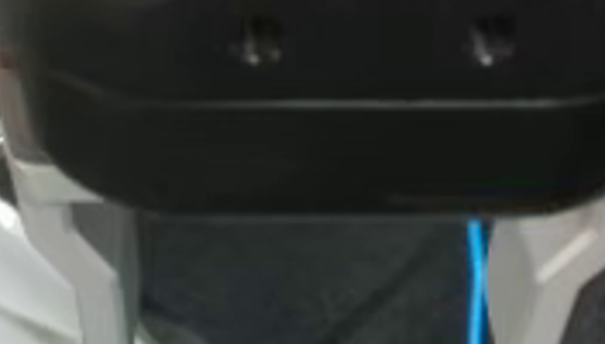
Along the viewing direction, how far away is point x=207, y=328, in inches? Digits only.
42.9
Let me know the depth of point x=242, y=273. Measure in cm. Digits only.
108.5
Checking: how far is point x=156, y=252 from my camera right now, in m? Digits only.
1.096
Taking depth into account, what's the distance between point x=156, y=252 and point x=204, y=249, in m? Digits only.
0.052
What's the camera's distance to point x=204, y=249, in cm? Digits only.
109.1
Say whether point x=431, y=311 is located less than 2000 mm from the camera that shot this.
yes
